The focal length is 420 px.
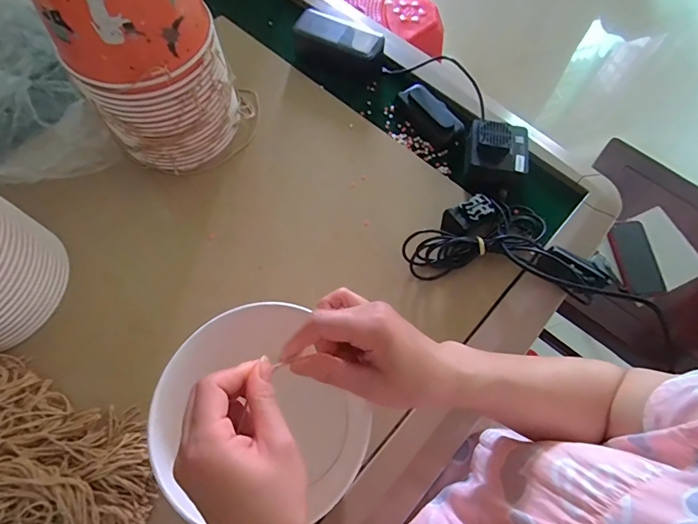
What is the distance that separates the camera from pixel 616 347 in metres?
0.856

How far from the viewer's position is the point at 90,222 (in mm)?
528

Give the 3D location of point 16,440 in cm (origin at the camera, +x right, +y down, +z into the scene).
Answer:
(-30.3, 16.3, 38.6)

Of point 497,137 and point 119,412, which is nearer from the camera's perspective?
point 119,412

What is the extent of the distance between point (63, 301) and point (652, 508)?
570 mm

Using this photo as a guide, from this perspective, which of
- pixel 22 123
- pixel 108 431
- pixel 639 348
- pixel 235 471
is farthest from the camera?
pixel 639 348

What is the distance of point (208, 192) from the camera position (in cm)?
54.8

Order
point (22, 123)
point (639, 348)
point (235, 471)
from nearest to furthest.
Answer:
point (235, 471) → point (22, 123) → point (639, 348)

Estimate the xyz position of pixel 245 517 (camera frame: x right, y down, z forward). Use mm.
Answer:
(-55, 136, 226)

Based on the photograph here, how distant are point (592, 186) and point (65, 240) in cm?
67.0

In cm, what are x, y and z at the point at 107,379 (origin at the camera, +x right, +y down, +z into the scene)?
(-25.9, 12.6, 45.5)

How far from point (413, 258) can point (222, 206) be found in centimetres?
25.1

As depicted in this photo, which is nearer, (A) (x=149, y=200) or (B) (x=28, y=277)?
(B) (x=28, y=277)

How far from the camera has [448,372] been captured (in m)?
0.300

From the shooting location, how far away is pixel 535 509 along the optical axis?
0.998 feet

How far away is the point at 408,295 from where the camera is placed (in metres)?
0.497

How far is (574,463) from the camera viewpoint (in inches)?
11.98

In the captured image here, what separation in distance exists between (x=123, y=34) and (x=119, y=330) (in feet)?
1.001

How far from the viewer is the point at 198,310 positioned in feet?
1.568

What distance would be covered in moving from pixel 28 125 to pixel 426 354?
0.556 m

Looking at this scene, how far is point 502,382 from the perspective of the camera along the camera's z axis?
320mm

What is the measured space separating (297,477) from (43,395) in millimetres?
340
